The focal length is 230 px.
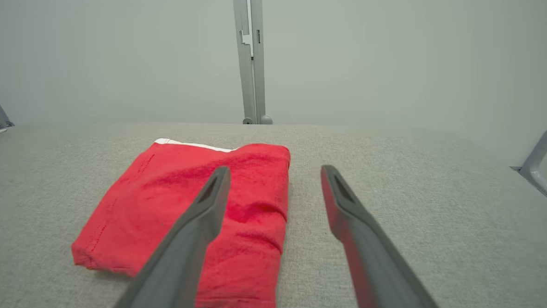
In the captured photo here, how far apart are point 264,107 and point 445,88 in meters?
0.502

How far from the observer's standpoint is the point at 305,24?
1.835ft

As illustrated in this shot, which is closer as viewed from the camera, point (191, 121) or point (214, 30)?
point (214, 30)

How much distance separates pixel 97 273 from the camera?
7.39 inches

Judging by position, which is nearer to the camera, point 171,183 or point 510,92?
point 171,183

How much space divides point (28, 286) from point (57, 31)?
0.733 m

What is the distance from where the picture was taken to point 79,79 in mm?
666

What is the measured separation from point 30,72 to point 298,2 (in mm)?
846

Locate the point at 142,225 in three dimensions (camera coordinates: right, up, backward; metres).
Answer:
(-0.106, -0.058, -0.178)

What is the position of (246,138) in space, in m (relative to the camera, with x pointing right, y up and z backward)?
(-0.045, 0.026, -0.375)

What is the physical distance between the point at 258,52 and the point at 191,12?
0.631 feet

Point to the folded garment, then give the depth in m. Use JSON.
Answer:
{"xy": [170, 210], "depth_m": 0.185}

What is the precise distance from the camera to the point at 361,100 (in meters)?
0.656

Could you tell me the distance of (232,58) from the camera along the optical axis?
61.5 cm

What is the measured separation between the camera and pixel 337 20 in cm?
54.9

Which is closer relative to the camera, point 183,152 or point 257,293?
point 257,293

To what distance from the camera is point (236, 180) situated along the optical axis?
0.213 m

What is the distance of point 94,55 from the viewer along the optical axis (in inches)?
24.59
